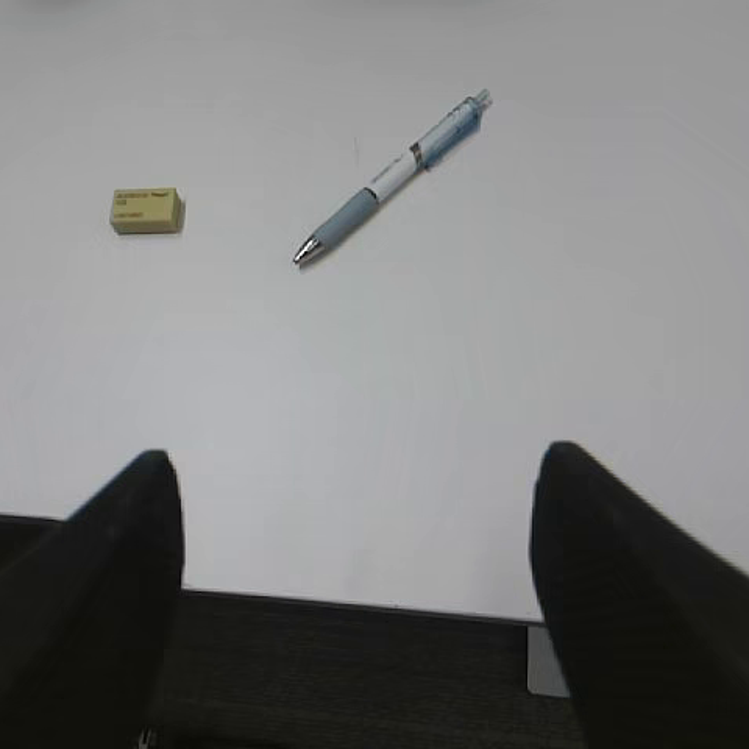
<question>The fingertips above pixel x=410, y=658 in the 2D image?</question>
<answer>yes</answer>
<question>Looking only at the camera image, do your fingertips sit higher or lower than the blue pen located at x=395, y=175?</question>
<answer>lower</answer>
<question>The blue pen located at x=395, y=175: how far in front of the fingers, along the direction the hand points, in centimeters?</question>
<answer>about 29.1 cm</answer>
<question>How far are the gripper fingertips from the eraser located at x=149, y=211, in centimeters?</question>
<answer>about 30.1 cm</answer>
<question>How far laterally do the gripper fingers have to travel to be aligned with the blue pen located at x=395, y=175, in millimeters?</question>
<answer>right by 24 mm</answer>
